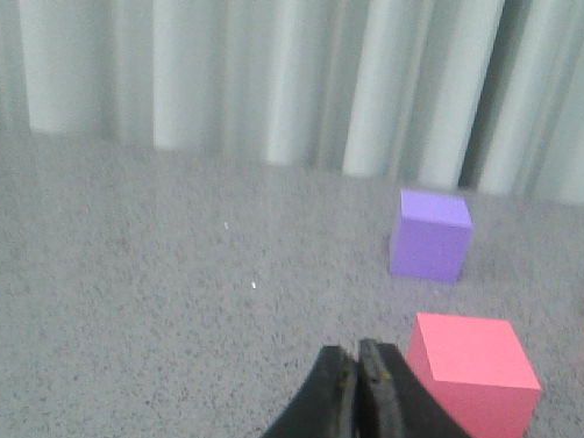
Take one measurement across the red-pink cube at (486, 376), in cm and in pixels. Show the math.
Physical span ≈ 8.2 cm
Opposite edges: (428, 314), (529, 422)
Span in the image = √((529 - 428)² + (422 - 314)²) = 148 px
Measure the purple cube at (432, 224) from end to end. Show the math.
Physical span ≈ 7.7 cm
Opposite edges: (425, 278), (437, 194)
Span in the image = √((437 - 425)² + (278 - 194)²) = 85 px
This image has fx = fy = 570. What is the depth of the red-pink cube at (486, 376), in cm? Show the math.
Distance from the camera = focal length · physical span / span in the image = 570 · 8.2 / 148 = 31.6 cm
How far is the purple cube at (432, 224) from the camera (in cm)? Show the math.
Distance from the camera = focal length · physical span / span in the image = 570 · 7.7 / 85 = 51.6 cm
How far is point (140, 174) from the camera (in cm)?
60.8
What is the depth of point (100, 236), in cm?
48.8
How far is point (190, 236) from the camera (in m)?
0.510
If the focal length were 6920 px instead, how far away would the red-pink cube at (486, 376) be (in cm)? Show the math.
Distance from the camera = focal length · physical span / span in the image = 6920 · 8.2 / 148 = 383.4 cm
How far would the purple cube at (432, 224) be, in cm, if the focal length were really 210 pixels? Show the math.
Distance from the camera = focal length · physical span / span in the image = 210 · 7.7 / 85 = 19.0 cm
